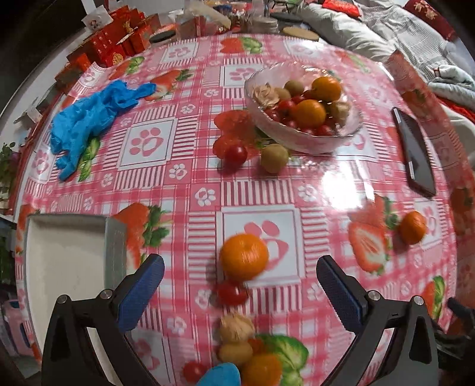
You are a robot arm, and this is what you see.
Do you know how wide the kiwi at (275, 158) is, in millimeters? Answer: Approx. 28 mm.
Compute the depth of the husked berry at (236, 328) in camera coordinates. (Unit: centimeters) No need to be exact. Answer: Approx. 11 cm.
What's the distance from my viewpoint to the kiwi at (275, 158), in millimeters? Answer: Approx. 159 mm.
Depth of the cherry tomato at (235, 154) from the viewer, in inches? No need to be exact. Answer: Approx. 7 in.
